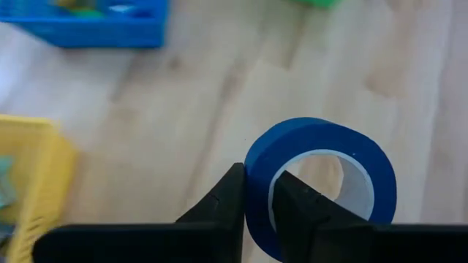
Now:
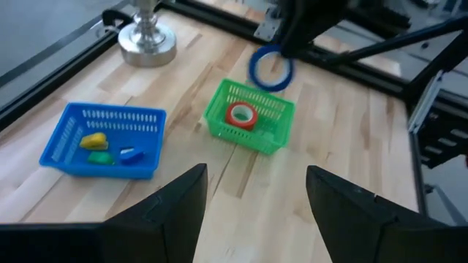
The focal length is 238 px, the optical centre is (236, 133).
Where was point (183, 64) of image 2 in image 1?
out of view
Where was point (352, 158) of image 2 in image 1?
[447, 15]
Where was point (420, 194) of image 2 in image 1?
out of view
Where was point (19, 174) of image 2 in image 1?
out of view
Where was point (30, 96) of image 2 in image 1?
out of view
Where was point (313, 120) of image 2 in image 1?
out of view
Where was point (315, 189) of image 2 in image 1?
on the gripper
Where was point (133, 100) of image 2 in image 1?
out of view
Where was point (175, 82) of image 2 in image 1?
out of view
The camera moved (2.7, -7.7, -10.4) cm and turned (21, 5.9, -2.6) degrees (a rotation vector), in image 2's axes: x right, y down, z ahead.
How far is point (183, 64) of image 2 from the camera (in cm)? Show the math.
Same point in image 1: out of view, so can't triangulate
Depth ≈ 61.0 cm
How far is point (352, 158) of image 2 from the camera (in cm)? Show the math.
Same point in image 1: (447, 15)
Lens distortion: small
With the camera's turn undone = (447, 15) rotated by (-21, -5.9, 2.6) degrees = (393, 123)
Shift in x = 393 − 352 = 41 px
Pixels from centre = 393 − 236 = 157 px
Depth = (focal length × move right − pixels from centre × move ahead) / shift = (238 × 2.7 − 157 × (-10.4)) / 41 = (642.6 − (-1632.8)) / 41 = 2275.4 / 41 = 55.5 cm
